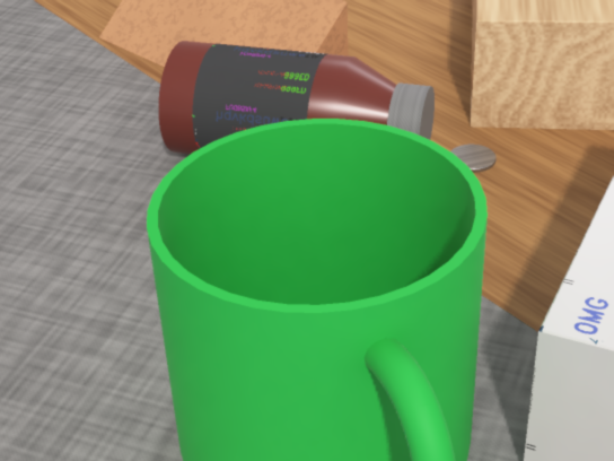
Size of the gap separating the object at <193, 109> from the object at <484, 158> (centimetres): 1.2 cm
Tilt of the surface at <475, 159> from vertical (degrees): 90°
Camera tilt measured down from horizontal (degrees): 36°
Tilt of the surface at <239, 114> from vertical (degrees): 20°
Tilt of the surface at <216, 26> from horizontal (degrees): 38°
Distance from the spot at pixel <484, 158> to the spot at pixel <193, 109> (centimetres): 12.2 cm
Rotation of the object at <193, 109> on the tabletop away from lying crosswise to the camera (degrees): 17°
